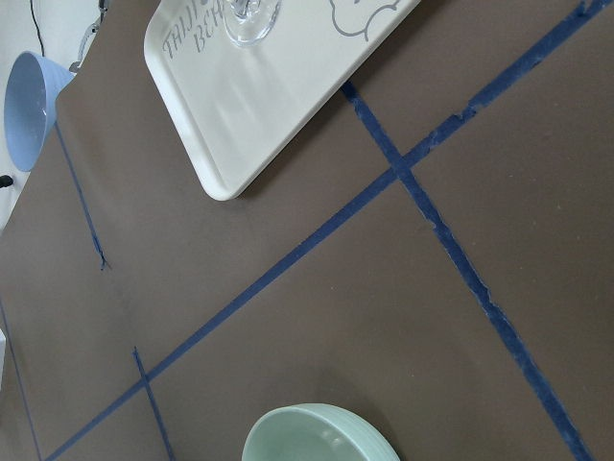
which nearer the point at [567, 399] or the point at [238, 430]: The point at [567, 399]
viewer distance to the point at [223, 139]: 0.41 m
range to the point at [233, 157]: 0.40 m
